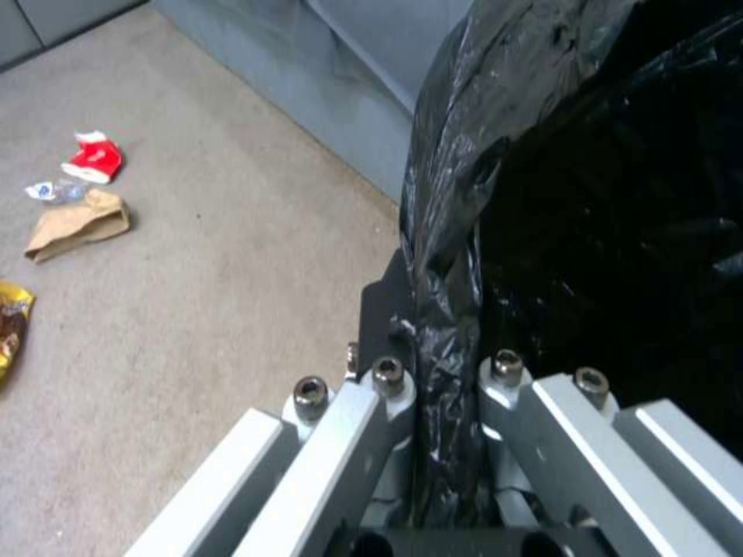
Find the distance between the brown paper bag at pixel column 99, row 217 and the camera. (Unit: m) 0.728
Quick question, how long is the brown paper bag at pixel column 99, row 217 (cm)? 18.2
